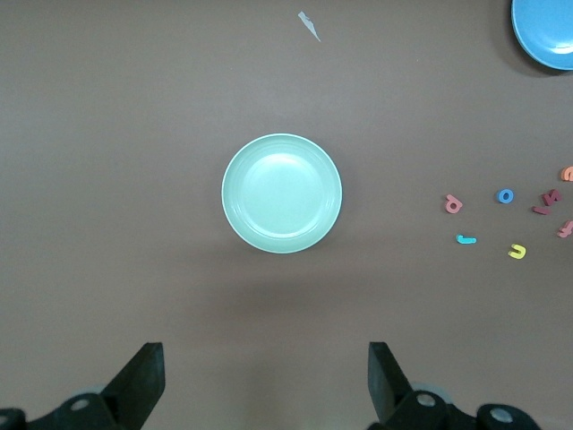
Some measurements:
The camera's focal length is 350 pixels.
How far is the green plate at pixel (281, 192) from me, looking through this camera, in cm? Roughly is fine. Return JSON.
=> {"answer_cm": 59}
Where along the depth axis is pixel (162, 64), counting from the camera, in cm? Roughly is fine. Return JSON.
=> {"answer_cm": 56}
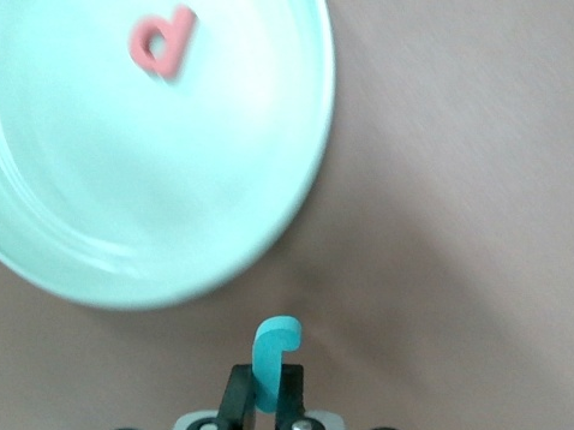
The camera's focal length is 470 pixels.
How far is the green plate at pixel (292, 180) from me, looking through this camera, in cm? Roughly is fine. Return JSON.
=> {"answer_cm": 18}
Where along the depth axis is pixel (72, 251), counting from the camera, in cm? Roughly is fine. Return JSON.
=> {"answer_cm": 22}
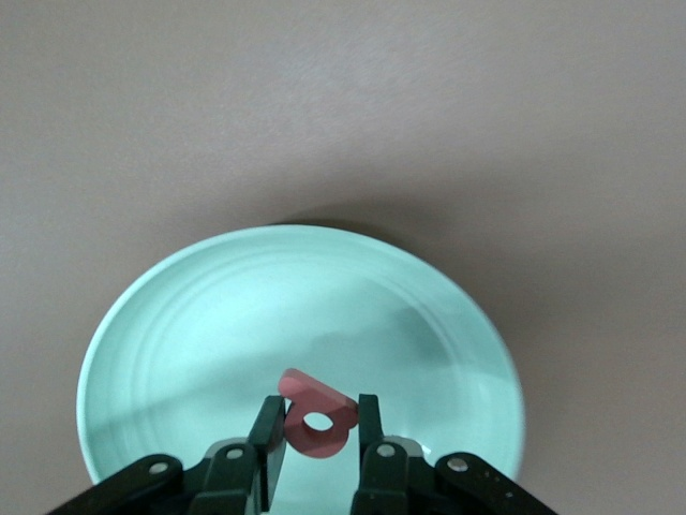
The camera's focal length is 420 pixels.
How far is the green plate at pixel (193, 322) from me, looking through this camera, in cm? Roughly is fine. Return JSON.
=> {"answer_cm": 19}
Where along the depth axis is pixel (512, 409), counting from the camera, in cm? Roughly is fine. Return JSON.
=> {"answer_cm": 18}
